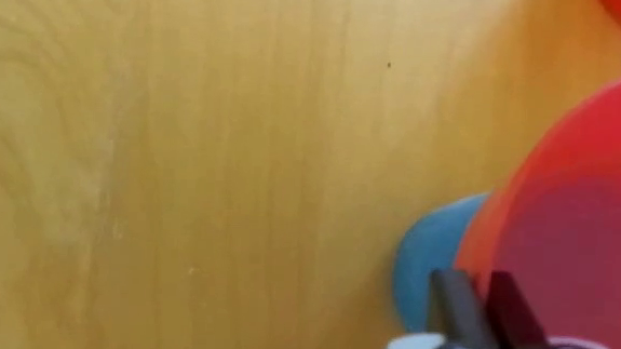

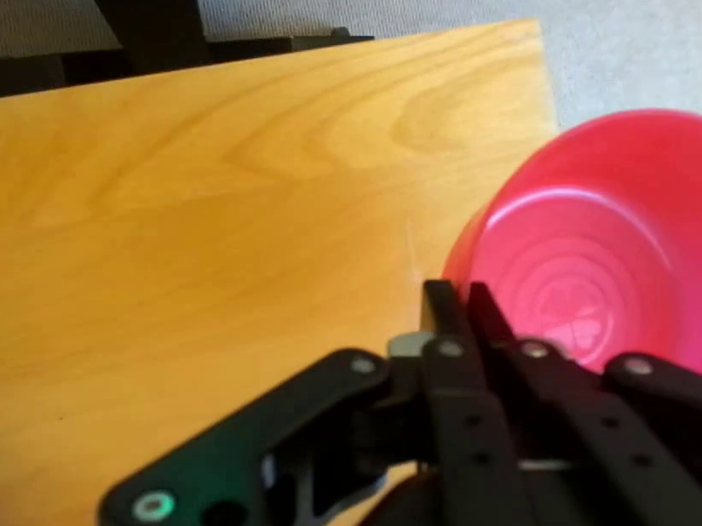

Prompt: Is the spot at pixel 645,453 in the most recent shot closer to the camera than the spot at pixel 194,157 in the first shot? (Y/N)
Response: Y

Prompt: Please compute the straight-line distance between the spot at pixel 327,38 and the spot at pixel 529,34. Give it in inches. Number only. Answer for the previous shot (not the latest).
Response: 3.2

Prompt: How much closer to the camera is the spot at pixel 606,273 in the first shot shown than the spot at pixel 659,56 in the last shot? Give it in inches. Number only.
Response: 38.6

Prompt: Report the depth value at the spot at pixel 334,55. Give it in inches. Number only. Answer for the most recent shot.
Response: 12.9

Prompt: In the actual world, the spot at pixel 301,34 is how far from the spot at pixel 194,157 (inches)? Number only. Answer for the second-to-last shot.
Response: 2.3

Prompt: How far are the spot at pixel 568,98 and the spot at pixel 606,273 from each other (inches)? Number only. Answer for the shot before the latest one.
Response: 4.5

